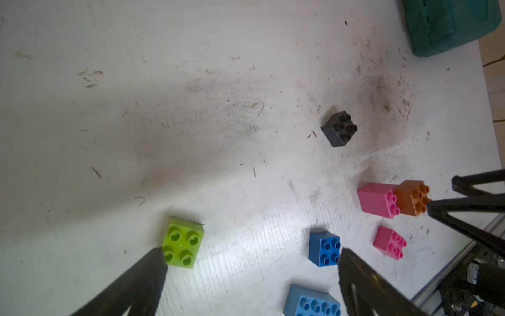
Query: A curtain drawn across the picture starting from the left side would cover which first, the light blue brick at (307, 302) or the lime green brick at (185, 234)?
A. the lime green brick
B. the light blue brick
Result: A.
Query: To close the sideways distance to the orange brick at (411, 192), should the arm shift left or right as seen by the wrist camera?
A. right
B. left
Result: A.
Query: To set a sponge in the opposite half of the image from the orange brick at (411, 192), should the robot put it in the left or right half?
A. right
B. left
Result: B.
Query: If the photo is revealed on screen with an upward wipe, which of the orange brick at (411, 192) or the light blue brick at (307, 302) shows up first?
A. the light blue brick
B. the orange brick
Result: A.
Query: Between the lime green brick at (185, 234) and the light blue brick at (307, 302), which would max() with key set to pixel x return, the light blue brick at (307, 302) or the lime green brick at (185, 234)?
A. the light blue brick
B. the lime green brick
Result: A.
